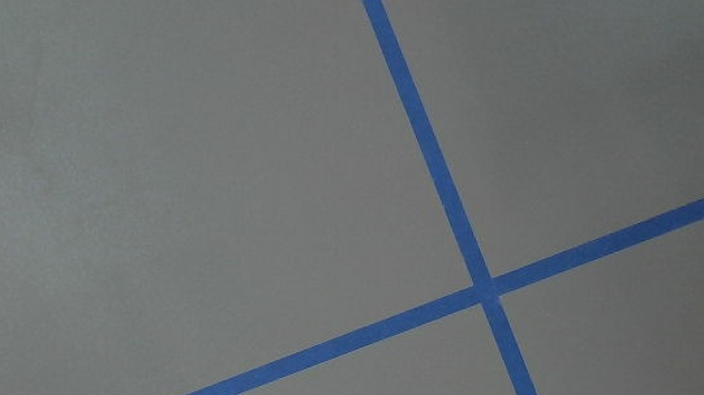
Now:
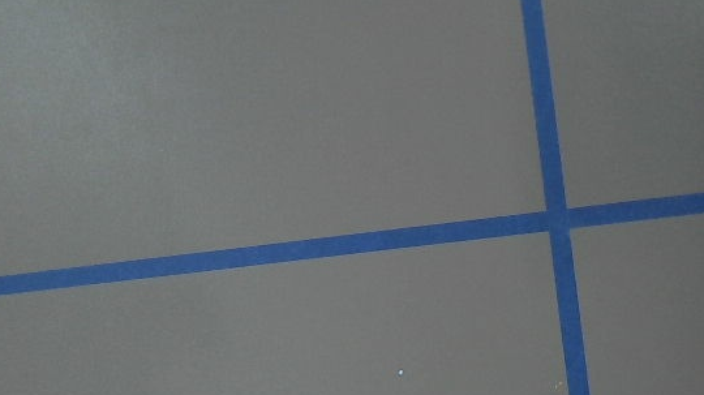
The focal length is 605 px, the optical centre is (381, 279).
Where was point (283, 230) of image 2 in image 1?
[243, 360]
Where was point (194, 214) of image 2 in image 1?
[160, 366]
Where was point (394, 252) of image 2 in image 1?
[347, 356]
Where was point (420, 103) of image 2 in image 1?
[337, 217]
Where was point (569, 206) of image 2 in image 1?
[492, 276]
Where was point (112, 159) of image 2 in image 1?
[76, 334]
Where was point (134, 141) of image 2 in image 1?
[92, 313]
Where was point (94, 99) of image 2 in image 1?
[47, 284]
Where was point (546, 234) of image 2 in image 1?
[479, 306]
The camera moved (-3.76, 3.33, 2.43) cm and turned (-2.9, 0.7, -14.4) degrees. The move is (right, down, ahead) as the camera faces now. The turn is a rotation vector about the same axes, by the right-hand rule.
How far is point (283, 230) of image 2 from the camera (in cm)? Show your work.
In image 1: (243, 360)
Lens distortion: small
Corrected for the turn = (243, 360) rotated by (2.9, -0.7, 14.4) degrees = (224, 292)
Shift in y = 292 - 230 = 62 px
Pixels from centre = 292 - 279 = 13 px
Depth = (focal length * move down - pixels from centre * move ahead) / shift = (605 * 3.33 - 13 * 2.43) / 62 = (2014.65 - 31.59) / 62 = 1983.06 / 62 = 32.0 cm
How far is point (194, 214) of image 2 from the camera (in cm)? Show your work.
In image 1: (160, 366)
Lens distortion: small
Corrected for the turn = (160, 366) rotated by (2.9, -0.7, 14.4) degrees = (142, 277)
Shift in y = 277 - 214 = 63 px
Pixels from centre = 277 - 279 = -2 px
Depth = (focal length * move down - pixels from centre * move ahead) / shift = (605 * 3.33 - (-2) * 2.43) / 63 = (2014.65 - (-4.86)) / 63 = 2019.51 / 63 = 32.1 cm
